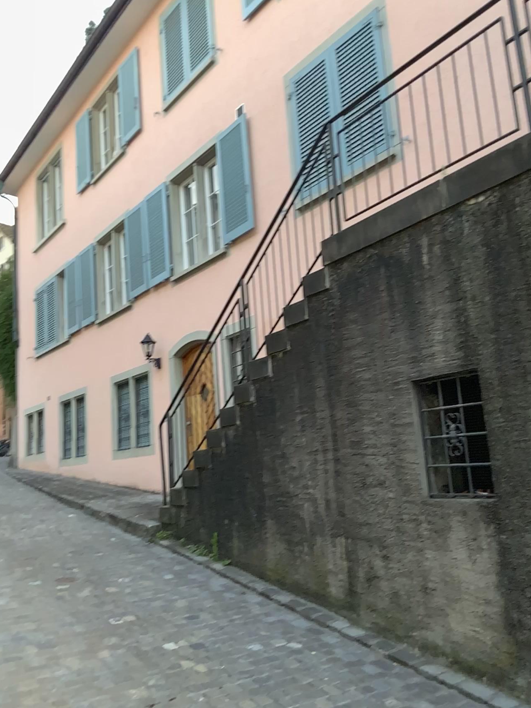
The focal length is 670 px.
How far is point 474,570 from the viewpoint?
376 centimetres

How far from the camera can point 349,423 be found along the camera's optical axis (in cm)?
472

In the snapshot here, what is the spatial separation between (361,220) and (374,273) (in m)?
0.43

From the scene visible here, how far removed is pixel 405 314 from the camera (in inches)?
168

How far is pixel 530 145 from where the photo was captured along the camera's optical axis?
3.49m

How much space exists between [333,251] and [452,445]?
1645 millimetres

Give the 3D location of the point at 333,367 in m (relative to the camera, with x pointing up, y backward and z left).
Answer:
(-0.10, -4.87, -0.50)

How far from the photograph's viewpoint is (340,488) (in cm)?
478

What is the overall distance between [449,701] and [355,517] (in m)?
1.37

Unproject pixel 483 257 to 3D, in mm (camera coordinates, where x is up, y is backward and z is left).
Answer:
(545, -3768, -1234)

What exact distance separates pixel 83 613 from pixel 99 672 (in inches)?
43.1

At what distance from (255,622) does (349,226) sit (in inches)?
112

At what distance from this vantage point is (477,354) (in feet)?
12.4

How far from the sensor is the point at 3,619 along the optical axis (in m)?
4.58

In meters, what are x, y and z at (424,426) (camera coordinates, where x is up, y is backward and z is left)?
(-0.46, -4.28, -1.02)

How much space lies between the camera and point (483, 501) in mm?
3711

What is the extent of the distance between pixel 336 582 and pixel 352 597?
18cm

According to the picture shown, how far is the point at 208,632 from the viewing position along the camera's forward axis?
14.3 ft
